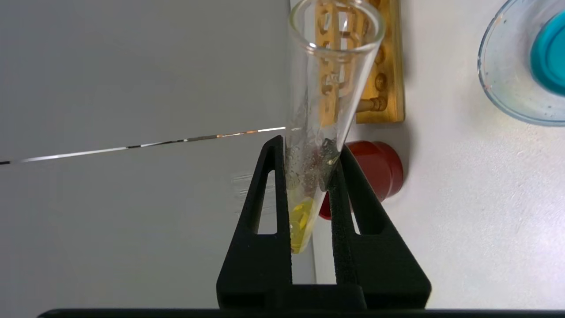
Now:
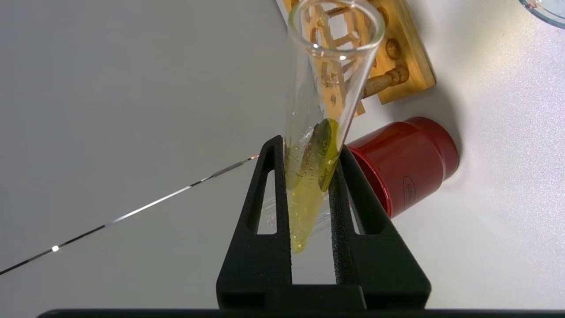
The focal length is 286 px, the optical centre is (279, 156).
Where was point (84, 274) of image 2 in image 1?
[27, 198]
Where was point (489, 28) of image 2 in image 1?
[454, 92]
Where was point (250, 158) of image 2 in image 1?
[226, 134]
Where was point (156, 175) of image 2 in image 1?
[132, 122]
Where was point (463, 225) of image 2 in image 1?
hidden
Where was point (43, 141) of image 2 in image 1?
[22, 51]
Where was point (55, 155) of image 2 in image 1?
[33, 69]
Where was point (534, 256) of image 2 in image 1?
[432, 270]
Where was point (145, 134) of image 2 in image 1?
[133, 79]
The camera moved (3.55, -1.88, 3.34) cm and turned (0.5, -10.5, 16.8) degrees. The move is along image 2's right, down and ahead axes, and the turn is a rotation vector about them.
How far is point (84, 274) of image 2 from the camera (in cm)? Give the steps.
Match in image 1: (27, 198)
Lens distortion: small
Without the rotation = (27, 198) rotated by (-0.5, 10.5, -16.8) degrees = (126, 251)
Disparity in x = 126 - 84 = 42 px
Pixels from centre = 126 - 279 = -153 px
Depth = (focal length * move right - pixels from centre * move ahead) / disparity = (286 * 3.55 - (-153) * 3.34) / 42 = (1015.3 - (-511.02)) / 42 = 1526.32 / 42 = 36.3 cm
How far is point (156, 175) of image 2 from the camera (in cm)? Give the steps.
Match in image 1: (132, 122)
Lens distortion: small
Without the rotation = (132, 122) rotated by (-0.5, 10.5, -16.8) degrees = (190, 160)
Disparity in x = 190 - 156 = 34 px
Pixels from centre = 190 - 279 = -89 px
Depth = (focal length * move right - pixels from centre * move ahead) / disparity = (286 * 3.55 - (-89) * 3.34) / 34 = (1015.3 - (-297.26)) / 34 = 1312.56 / 34 = 38.6 cm
